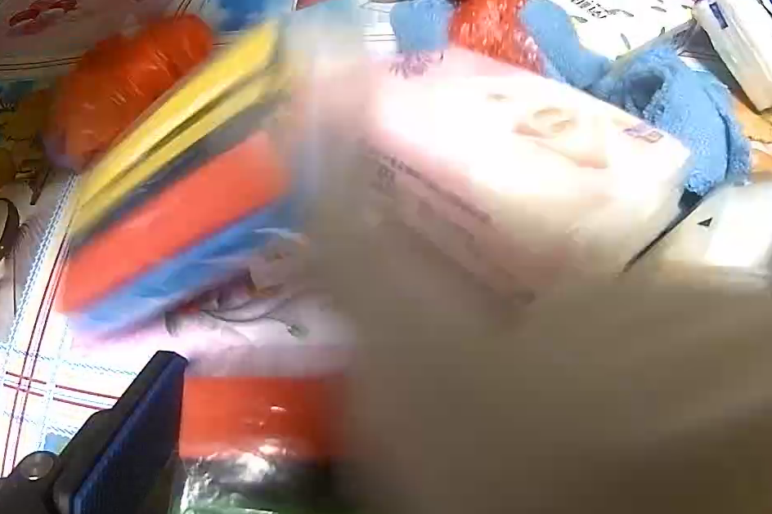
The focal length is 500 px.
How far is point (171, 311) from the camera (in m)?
0.124
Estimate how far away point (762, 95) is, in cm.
16.4
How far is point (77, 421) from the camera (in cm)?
10.3
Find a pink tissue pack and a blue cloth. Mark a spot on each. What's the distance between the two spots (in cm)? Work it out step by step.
Pink tissue pack: at (529, 179), depth ≈ 9.4 cm
Blue cloth: at (679, 98), depth ≈ 11.7 cm
Offset across the image ≈ 5.4 cm
Depth offset = 11.7 - 9.4 = 2.3 cm
Total distance = √(offset across the image² + depth offset²) = √(5.4² + 2.3²) = 5.9 cm
